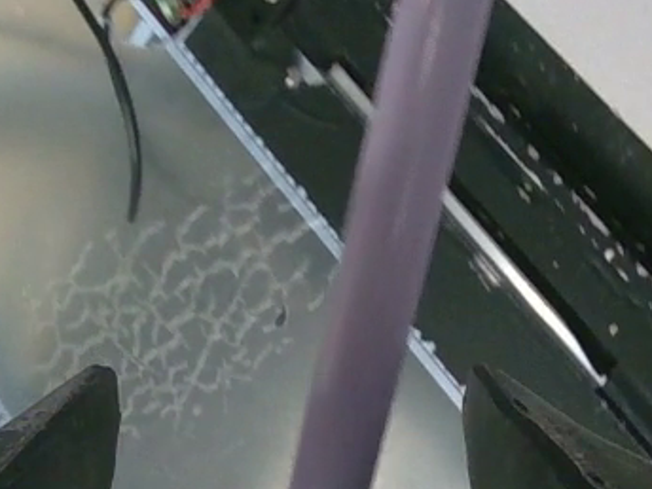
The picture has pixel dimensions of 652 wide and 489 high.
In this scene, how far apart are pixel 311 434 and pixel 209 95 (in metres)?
0.445

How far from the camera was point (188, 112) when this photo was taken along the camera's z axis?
0.544 m

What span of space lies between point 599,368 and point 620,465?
1.139 ft

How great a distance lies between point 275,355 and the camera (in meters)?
0.527

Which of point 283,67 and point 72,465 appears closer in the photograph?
point 72,465

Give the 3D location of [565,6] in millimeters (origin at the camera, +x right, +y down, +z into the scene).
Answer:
(119, -119, 418)

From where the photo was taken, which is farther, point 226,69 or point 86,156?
point 86,156

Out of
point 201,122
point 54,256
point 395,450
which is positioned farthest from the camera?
point 54,256

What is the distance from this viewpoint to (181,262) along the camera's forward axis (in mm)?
559

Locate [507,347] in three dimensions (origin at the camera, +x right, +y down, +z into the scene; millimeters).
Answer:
(98, 57, 448)

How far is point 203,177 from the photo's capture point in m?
0.543

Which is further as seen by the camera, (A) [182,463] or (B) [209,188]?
(A) [182,463]

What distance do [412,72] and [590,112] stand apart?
349mm

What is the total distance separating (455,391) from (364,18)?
0.219m

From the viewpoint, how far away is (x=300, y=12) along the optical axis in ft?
1.611

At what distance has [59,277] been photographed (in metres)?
0.625

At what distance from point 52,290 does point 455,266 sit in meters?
0.336

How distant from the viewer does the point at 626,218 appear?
428 mm

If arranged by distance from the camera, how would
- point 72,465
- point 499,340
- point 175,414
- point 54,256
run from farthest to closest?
point 54,256 > point 175,414 > point 499,340 > point 72,465

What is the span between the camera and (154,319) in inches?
22.72

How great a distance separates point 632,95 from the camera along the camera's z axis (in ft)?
1.337

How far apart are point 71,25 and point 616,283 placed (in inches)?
16.33

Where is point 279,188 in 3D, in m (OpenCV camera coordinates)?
(-0.030, -0.034, 0.513)
